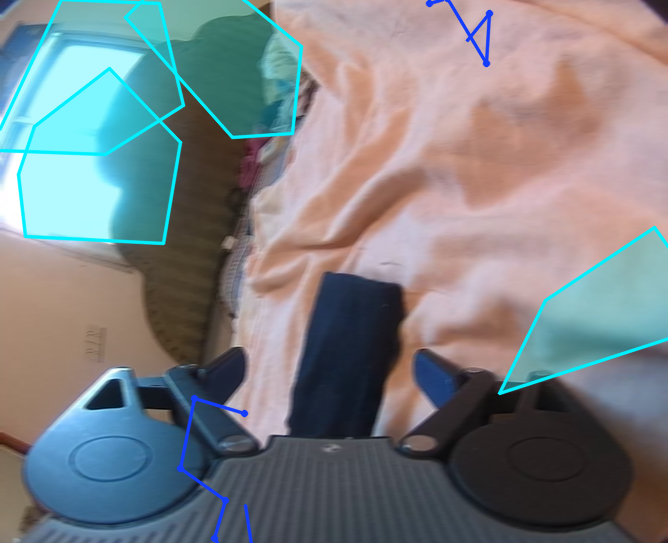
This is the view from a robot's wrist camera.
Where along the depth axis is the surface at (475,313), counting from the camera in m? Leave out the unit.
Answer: 0.11
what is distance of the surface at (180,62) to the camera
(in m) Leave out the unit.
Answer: 1.10
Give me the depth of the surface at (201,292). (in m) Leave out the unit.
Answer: 1.26
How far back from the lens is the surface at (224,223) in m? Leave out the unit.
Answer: 1.27
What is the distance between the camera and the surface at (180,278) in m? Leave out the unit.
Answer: 1.22
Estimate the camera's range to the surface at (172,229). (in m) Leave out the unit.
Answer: 1.19
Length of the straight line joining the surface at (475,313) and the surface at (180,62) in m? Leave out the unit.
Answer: 1.64
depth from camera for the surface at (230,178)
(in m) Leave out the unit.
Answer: 1.27
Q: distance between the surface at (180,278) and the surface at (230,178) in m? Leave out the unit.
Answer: 0.49
